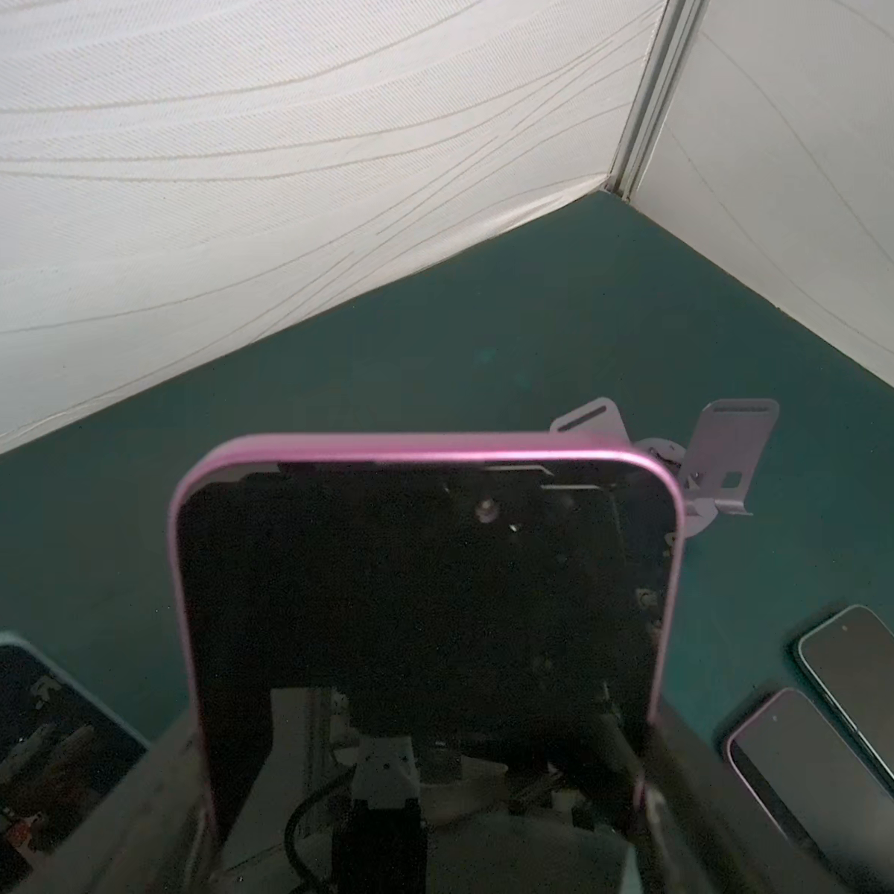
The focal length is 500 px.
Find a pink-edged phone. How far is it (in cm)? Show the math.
Location: (436, 575)
Edges: (186, 646), (677, 570)
Size in the image = √((677 - 186)² + (646 - 570)²) = 497 px
Physical size ≈ 7.0 cm
Distance = focal length × physical size / size in the image = 500 × 7.0 / 497 = 7.0 cm
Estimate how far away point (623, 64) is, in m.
0.55
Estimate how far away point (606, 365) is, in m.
0.49
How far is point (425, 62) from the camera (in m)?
0.42
